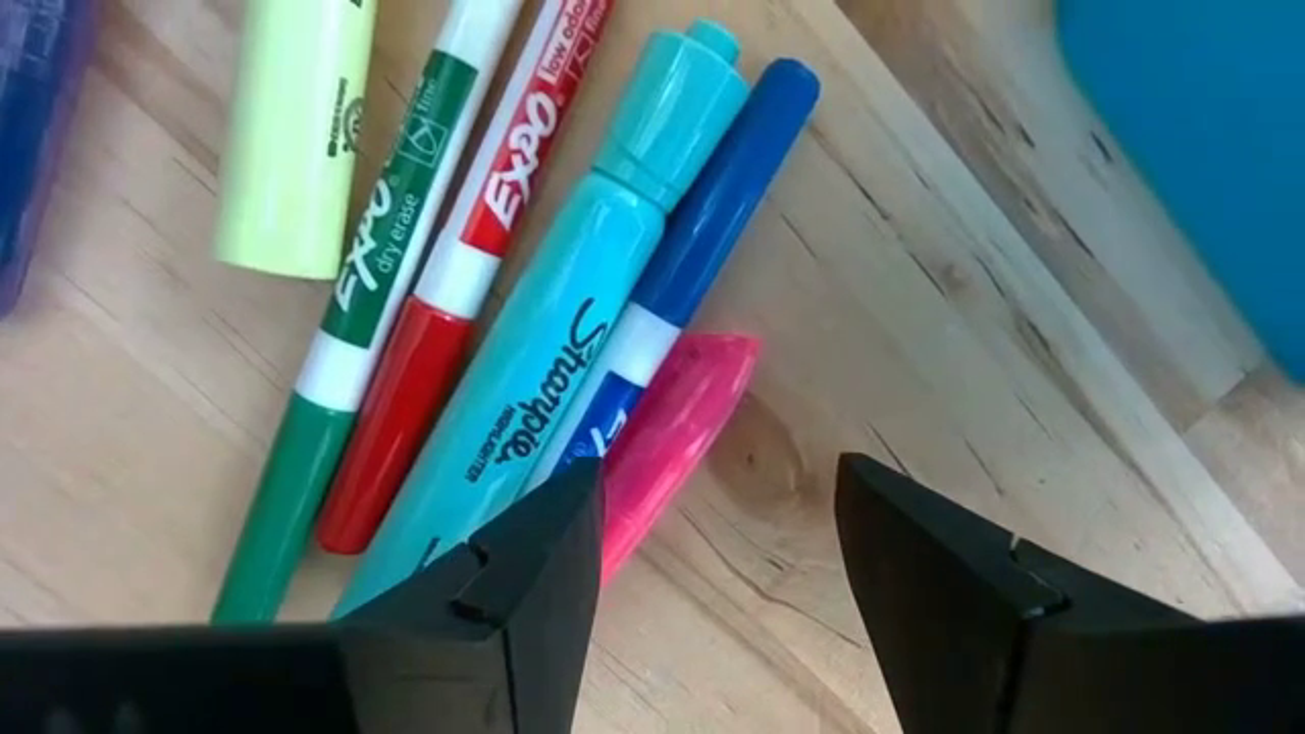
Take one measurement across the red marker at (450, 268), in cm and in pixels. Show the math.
Physical span: about 1.1 cm
Endpoints: (428, 259), (490, 284)
Span in pixels = sqrt((490 - 428)^2 + (284 - 259)^2) = 67 px
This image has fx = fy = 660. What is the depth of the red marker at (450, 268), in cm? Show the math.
Distance = focal length * physical span / span in pixels = 660 * 1.1 / 67 = 10.8 cm
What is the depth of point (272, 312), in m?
0.114
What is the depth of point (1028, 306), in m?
0.123
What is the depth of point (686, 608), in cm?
12.7
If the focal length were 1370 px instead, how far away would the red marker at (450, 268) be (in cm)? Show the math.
Distance = focal length * physical span / span in pixels = 1370 * 1.1 / 67 = 22.5 cm
